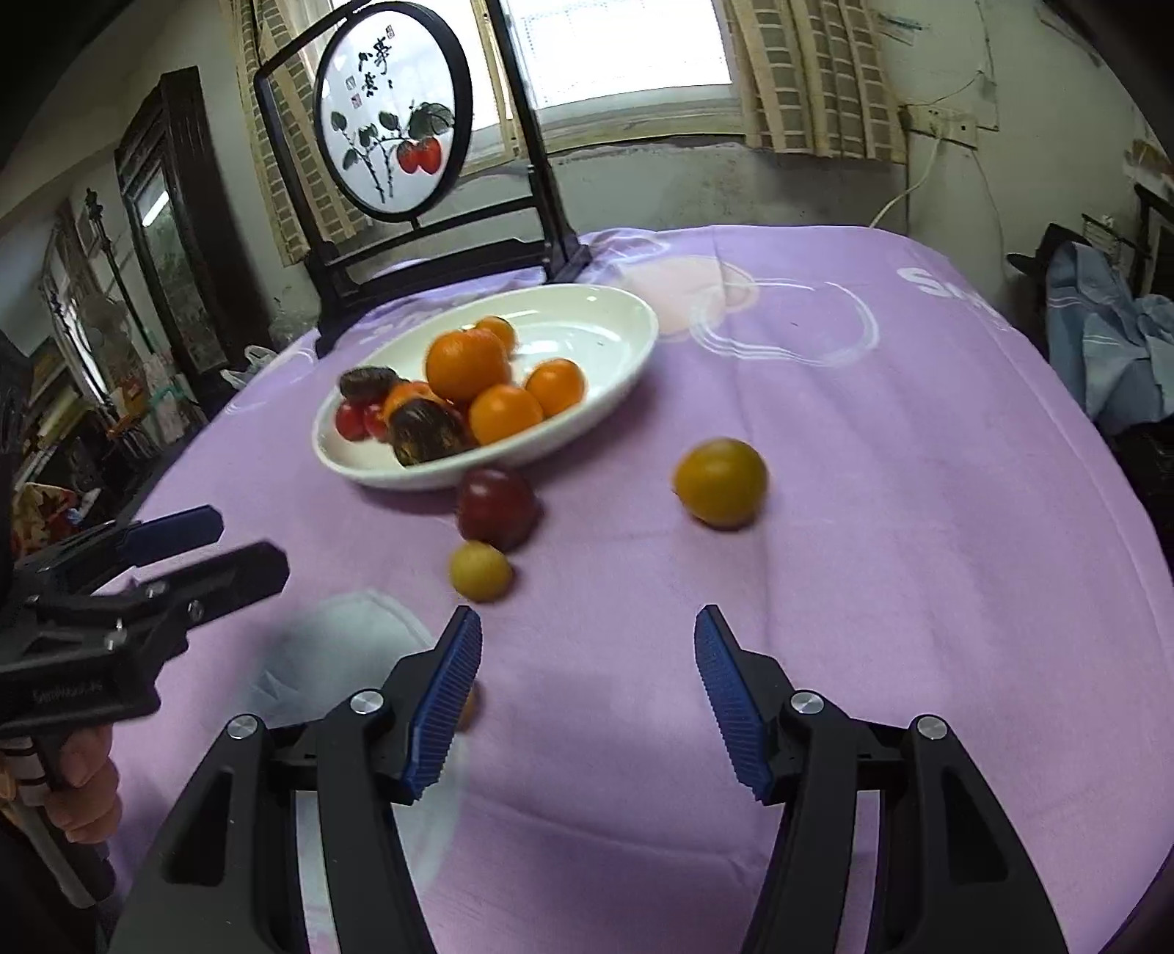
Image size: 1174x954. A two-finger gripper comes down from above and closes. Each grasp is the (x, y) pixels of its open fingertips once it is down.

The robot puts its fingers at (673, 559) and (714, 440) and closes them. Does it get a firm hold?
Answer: Yes

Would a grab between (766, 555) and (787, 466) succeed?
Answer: No

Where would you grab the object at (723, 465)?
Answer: [[635, 498], [803, 494]]

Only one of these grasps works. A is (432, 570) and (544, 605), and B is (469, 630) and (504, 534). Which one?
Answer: A

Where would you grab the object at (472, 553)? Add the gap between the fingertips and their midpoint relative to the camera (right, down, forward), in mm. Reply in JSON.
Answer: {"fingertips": [[446, 573], [531, 588]], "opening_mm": 46, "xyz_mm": [-46, 36, 198]}

